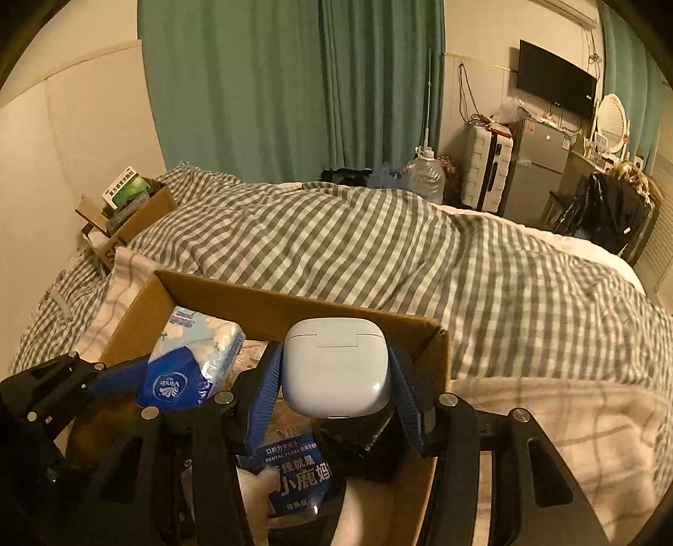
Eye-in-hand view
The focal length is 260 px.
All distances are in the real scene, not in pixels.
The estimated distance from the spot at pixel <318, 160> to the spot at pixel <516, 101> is 168 centimetres.
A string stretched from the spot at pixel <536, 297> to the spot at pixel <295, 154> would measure 167 centimetres.
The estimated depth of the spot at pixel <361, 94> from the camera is 168 centimetres.
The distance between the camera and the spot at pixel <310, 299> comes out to 15 centimetres.
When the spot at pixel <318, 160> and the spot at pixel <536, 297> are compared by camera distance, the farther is the spot at pixel <318, 160>.
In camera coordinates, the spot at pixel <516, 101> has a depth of 121 centimetres.
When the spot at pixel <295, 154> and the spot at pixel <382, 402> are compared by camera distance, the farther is the spot at pixel <295, 154>.
